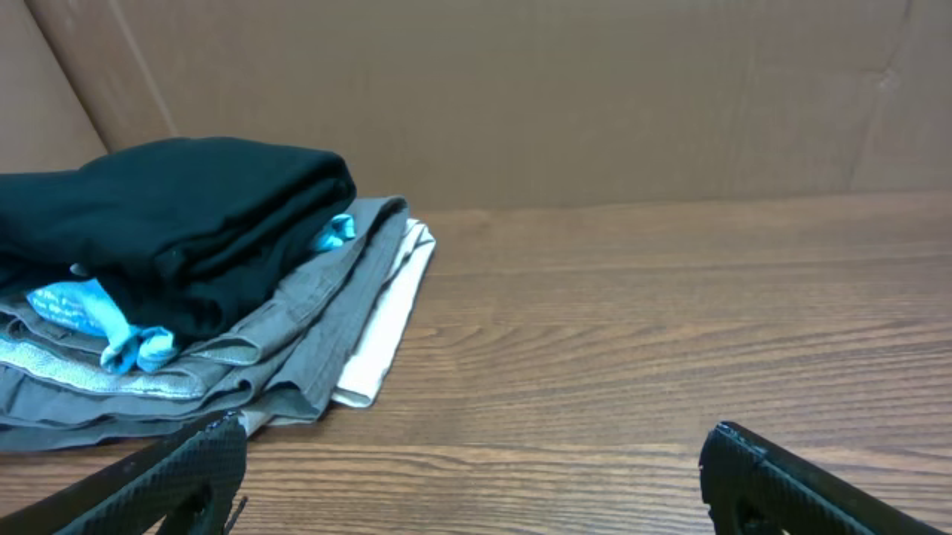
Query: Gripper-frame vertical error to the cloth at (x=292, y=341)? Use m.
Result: 0.112 metres down
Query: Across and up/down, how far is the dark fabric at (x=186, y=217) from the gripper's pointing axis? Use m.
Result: 0.193 metres to the left, then 0.037 metres down
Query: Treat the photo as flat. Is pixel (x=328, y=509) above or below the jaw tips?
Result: Below
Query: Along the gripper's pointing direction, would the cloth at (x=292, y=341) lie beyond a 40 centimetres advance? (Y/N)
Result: N
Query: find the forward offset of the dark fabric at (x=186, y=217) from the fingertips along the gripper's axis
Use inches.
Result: 9.0 inches
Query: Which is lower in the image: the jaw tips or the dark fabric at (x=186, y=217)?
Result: The jaw tips
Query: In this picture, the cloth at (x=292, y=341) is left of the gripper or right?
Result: Left
